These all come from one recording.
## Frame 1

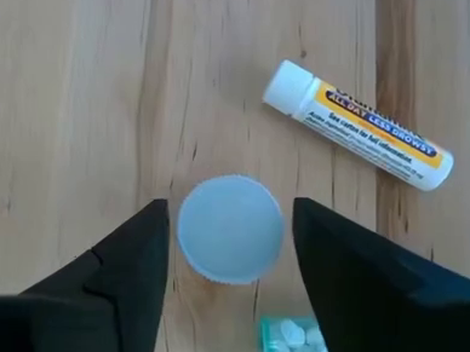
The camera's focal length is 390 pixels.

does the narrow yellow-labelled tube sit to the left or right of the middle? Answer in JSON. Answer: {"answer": "right"}
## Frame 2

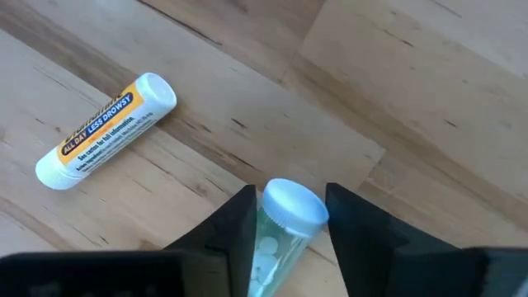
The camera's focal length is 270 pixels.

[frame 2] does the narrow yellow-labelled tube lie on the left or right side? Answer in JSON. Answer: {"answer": "left"}
